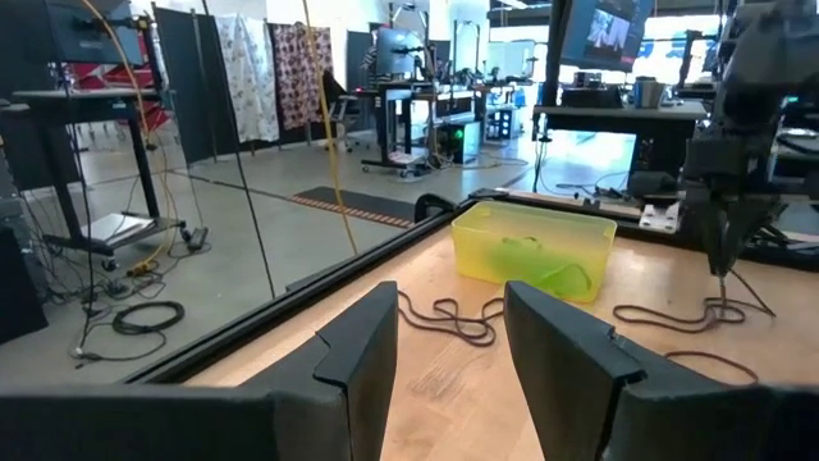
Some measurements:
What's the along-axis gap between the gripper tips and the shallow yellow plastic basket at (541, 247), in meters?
Close to 0.336 meters.
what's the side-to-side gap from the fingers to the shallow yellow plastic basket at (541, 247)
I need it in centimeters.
Around 13.3 centimeters to the right.
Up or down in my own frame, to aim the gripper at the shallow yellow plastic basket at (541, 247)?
You'd move down.
